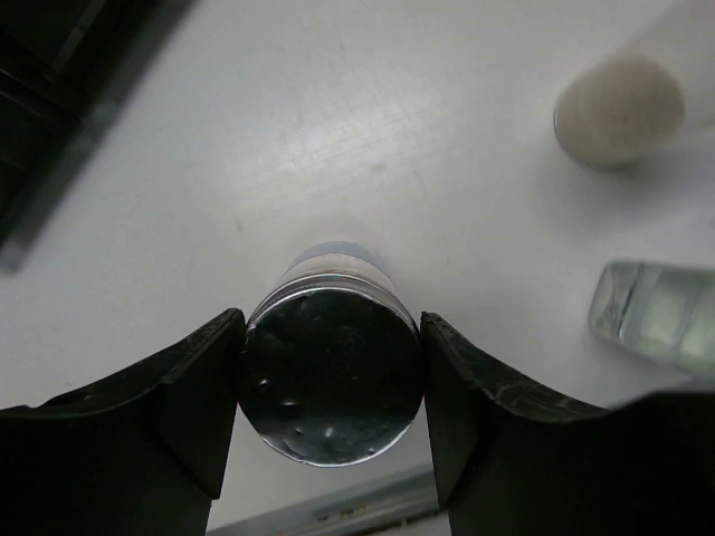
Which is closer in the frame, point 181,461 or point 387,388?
point 181,461

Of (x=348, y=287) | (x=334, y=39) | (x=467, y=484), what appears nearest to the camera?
(x=467, y=484)

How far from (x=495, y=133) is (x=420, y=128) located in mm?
48

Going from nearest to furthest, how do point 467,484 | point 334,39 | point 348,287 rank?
point 467,484, point 348,287, point 334,39

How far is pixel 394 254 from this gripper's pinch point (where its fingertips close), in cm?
15.0

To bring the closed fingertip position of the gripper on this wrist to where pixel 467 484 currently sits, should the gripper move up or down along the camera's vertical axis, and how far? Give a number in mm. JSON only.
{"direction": "down", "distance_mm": 28}

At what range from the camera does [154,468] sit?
81mm

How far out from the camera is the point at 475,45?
0.275 metres

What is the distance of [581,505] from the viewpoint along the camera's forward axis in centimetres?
5.2

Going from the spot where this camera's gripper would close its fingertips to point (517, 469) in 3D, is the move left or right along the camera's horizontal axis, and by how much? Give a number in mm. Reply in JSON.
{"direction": "right", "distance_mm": 30}

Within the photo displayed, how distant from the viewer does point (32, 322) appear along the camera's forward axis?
302 millimetres

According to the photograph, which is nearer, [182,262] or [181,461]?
[181,461]

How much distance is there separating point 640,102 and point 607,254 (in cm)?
10.6

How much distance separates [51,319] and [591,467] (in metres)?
0.344

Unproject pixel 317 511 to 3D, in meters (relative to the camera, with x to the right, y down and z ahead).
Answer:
(-0.023, 0.174, 0.316)

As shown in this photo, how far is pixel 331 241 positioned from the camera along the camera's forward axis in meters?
0.291

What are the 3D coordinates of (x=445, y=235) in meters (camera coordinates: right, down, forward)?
(0.063, -0.025, 0.290)

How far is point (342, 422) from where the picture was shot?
126 millimetres

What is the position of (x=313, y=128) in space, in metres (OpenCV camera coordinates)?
(-0.023, -0.093, 0.283)

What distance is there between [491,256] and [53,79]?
287mm

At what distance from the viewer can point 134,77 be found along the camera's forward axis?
281 mm

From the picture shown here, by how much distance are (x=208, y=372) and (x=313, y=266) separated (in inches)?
2.32

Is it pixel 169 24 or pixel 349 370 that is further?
pixel 169 24

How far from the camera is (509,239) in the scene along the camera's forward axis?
28.9 centimetres

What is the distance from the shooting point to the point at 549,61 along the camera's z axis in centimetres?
27.5

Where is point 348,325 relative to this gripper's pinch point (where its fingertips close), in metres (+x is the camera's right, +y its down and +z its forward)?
(0.005, -0.002, -0.027)
